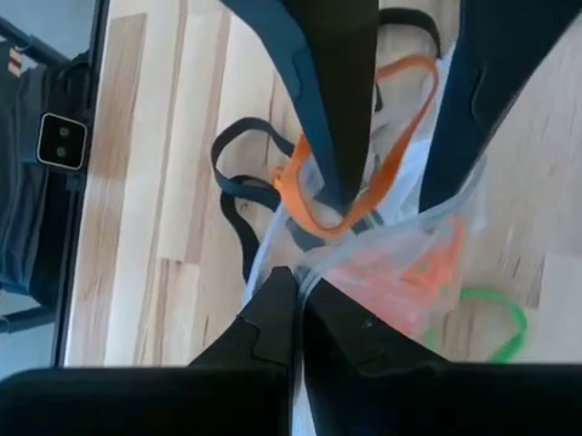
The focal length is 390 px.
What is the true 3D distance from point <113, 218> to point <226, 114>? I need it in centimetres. 14 centimetres
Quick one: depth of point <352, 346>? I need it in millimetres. 66 millimetres
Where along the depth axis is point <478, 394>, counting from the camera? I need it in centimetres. 4 centimetres
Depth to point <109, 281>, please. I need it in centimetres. 34 centimetres
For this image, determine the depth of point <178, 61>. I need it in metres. 0.33 metres
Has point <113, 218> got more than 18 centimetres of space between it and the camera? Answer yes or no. yes
